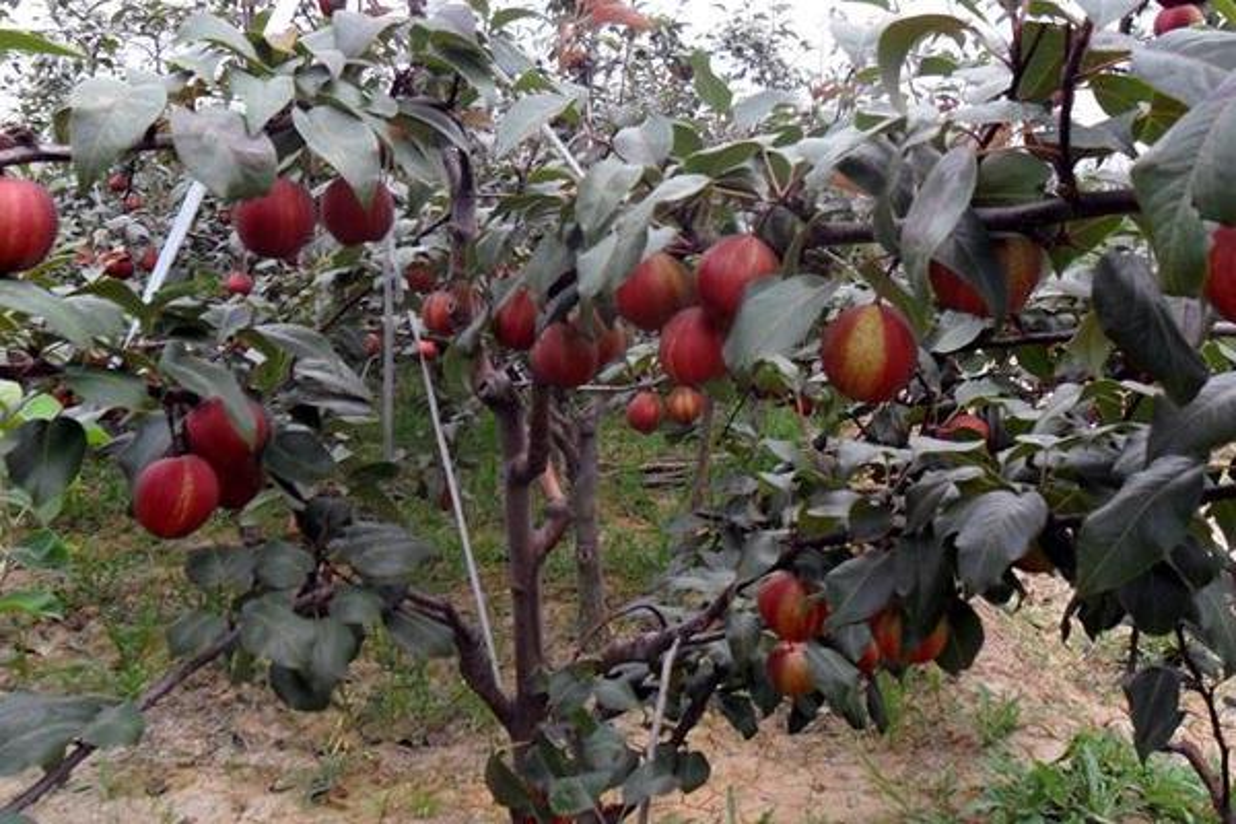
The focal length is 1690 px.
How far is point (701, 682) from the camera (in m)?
1.85
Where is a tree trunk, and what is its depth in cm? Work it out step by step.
Pixel: (588, 526)
Opposite edges: (588, 408), (596, 639)
Span in pixels = sqrt((596 - 588)^2 + (639 - 408)^2) = 231 px
Actual span: about 39.9 cm
Distance = focal length * actual span / span in pixels = 1690 * 39.9 / 231 = 291.9 cm
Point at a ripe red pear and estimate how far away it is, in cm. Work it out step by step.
Pixel: (1012, 266)
Opposite edges: (936, 299), (1045, 258)
Span in pixels = sqrt((1045 - 936)^2 + (299 - 258)^2) = 116 px
Actual span: about 7.7 cm
Distance = focal length * actual span / span in pixels = 1690 * 7.7 / 116 = 112.2 cm
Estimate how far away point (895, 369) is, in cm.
119.6
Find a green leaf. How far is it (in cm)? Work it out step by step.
Pixel: (1146, 326)
Opposite edges: (1101, 260), (1191, 398)
Span in pixels = sqrt((1191 - 1101)^2 + (398 - 260)^2) = 165 px
Actual span: about 10.4 cm
Distance = focal length * actual span / span in pixels = 1690 * 10.4 / 165 = 106.5 cm
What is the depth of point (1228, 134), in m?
0.85
